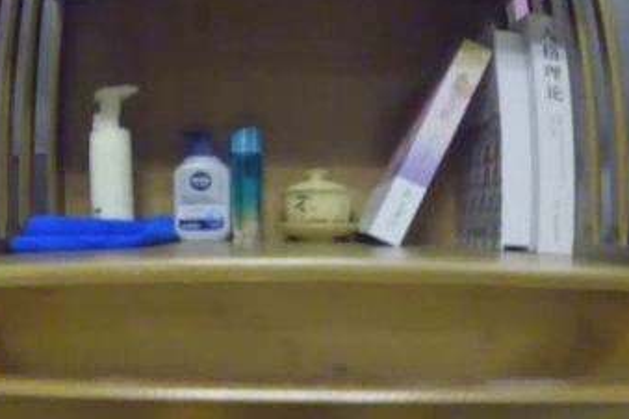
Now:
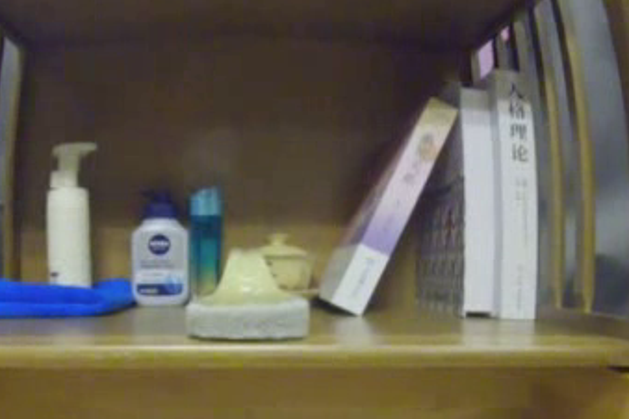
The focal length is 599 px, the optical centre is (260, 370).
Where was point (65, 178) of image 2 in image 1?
[107, 120]
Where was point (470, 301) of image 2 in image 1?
[507, 235]
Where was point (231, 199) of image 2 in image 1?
[270, 138]
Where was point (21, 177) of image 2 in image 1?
[64, 124]
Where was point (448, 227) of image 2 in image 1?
[485, 163]
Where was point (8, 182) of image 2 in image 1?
[51, 130]
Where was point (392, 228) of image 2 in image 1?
[428, 162]
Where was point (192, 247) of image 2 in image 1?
[232, 184]
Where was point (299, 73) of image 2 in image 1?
[337, 20]
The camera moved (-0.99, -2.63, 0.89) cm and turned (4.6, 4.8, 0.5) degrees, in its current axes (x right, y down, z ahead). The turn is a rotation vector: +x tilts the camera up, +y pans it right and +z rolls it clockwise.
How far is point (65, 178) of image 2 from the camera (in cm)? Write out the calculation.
Same point in image 1: (107, 120)
Lens distortion: too large to triangulate
Estimated depth ≈ 56.5 cm
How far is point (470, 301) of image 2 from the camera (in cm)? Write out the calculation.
Same point in image 1: (507, 235)
Lens distortion: too large to triangulate
Estimated depth ≈ 50.4 cm
